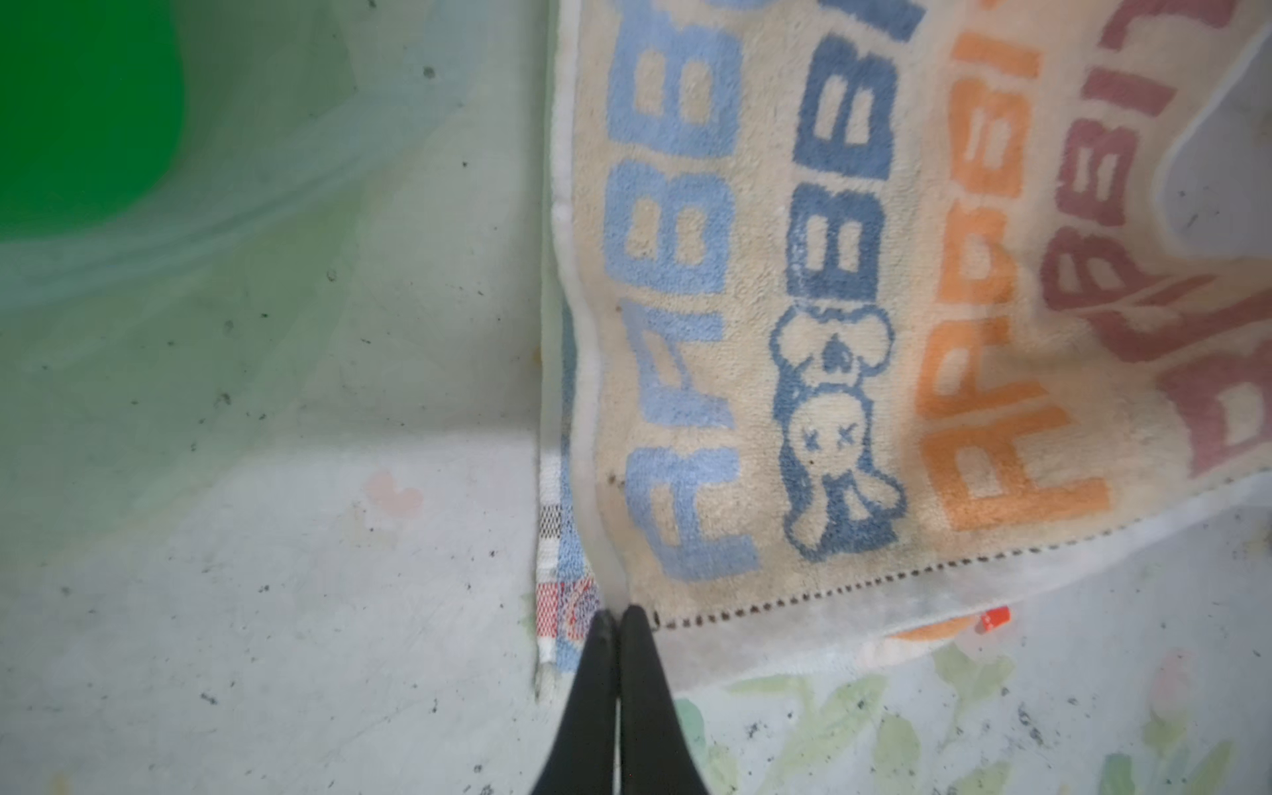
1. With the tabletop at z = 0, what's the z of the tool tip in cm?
5.7
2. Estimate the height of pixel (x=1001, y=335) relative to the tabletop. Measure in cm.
1.7
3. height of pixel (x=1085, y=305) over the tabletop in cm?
2.0
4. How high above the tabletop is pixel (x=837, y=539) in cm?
3.3
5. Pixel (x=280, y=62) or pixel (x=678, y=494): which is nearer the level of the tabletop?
pixel (x=280, y=62)
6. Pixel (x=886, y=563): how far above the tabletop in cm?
3.8
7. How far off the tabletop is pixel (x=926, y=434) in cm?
2.0
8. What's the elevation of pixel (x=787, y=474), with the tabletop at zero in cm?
2.3
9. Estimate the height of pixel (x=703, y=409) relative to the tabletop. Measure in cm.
1.8
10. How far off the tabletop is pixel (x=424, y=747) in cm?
0.0
